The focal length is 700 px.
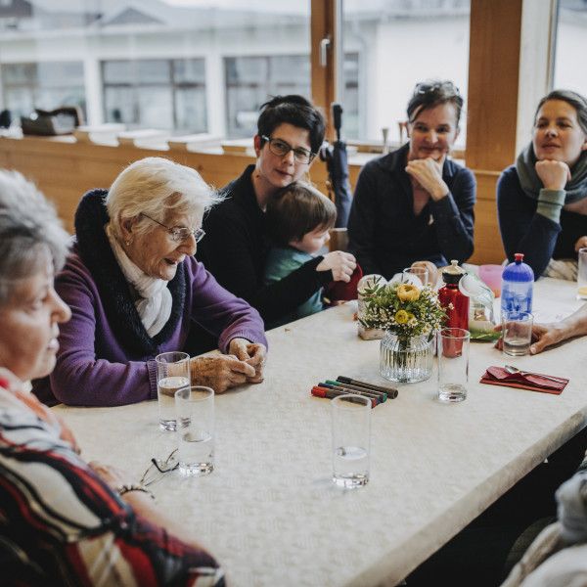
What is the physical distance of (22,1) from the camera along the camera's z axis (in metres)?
6.38

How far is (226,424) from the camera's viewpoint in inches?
57.9

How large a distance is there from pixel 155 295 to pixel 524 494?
3.33 ft

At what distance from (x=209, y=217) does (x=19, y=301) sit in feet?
4.97

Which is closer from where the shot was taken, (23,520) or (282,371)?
(23,520)

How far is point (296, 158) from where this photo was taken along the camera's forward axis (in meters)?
2.50

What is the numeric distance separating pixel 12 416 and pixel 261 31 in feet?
14.3

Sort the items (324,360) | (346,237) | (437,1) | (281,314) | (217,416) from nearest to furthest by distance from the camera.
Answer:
(217,416) → (324,360) → (281,314) → (346,237) → (437,1)

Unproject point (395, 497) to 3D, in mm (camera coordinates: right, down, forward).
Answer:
(173, 345, 1185)

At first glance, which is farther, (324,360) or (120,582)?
(324,360)

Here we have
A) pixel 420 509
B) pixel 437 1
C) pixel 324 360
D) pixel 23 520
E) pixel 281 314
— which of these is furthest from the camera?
pixel 437 1

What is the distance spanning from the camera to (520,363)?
5.86ft

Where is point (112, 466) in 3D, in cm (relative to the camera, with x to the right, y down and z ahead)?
(-33, 31, 127)

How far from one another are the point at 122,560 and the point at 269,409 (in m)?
0.74

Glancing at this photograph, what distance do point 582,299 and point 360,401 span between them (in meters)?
1.31

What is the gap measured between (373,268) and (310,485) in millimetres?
1696

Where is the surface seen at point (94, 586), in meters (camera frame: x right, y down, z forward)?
(-0.23, 0.33, 0.80)

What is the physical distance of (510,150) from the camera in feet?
10.6

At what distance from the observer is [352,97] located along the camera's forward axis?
13.8 feet

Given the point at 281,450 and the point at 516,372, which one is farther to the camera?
the point at 516,372

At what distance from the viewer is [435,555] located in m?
1.36

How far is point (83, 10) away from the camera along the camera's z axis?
229 inches

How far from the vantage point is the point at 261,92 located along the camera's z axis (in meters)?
4.93
